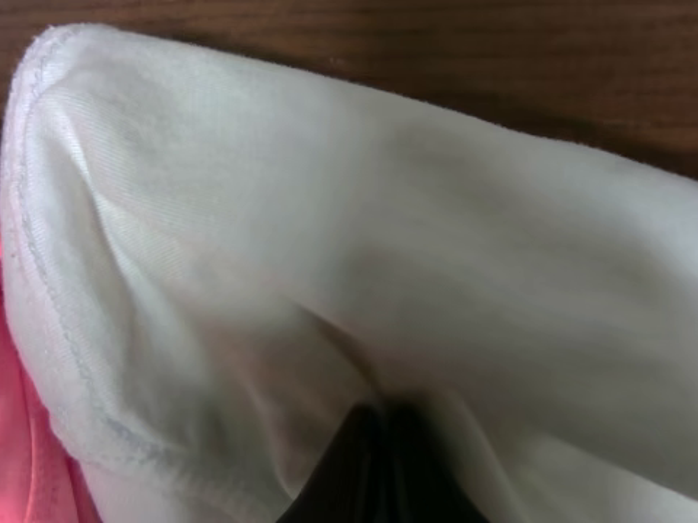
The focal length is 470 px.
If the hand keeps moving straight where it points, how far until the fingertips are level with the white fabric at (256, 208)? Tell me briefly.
32 mm ahead.
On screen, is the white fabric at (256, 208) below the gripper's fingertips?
No.
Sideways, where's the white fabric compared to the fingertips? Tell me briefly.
26 mm left.
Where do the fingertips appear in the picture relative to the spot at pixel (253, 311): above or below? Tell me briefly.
In the picture, the fingertips are below the spot at pixel (253, 311).
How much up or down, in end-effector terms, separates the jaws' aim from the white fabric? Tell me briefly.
The white fabric is 36 mm up.
